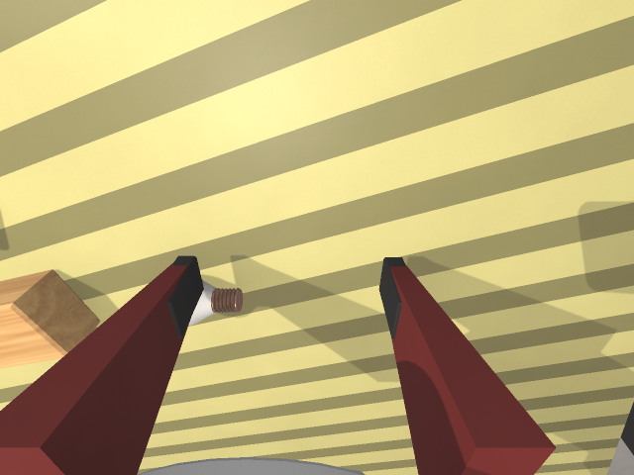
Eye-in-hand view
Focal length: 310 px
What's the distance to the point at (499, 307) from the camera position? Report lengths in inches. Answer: 7
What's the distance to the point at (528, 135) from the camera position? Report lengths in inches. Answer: 5
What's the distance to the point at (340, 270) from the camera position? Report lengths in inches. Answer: 6
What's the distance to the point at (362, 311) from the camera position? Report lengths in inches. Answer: 7
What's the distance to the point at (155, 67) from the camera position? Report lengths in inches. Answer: 4
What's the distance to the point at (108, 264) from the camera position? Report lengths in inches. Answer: 6
